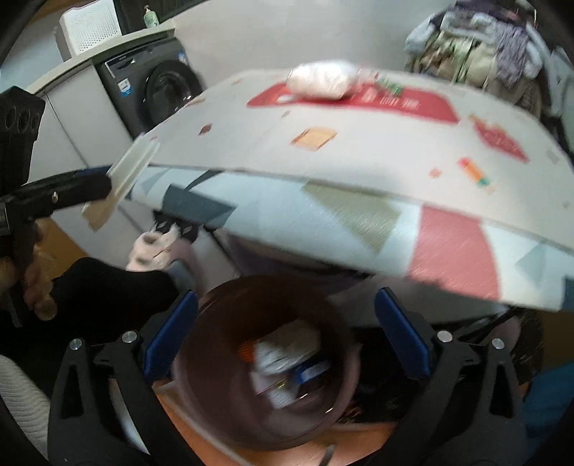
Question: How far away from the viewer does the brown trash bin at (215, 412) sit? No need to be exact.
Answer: About 242 mm

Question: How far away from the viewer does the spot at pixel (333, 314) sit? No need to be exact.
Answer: About 272 mm

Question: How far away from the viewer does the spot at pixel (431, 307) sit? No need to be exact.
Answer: About 526 mm

